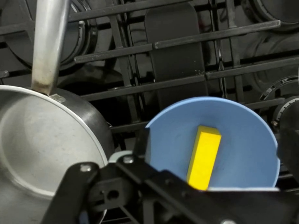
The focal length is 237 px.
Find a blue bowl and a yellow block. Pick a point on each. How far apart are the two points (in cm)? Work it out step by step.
Blue bowl: at (246, 146), depth ≈ 30.6 cm
Yellow block: at (204, 156), depth ≈ 30.3 cm
Difference in the image plane ≈ 5.5 cm
Depth difference = 30.6 - 30.3 = 0.3 cm
Total distance = √(difference in the image plane² + depth difference²) = √(5.5² + 0.3²) = 5.5 cm
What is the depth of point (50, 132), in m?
0.32
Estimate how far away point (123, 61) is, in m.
0.31
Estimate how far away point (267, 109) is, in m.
0.34
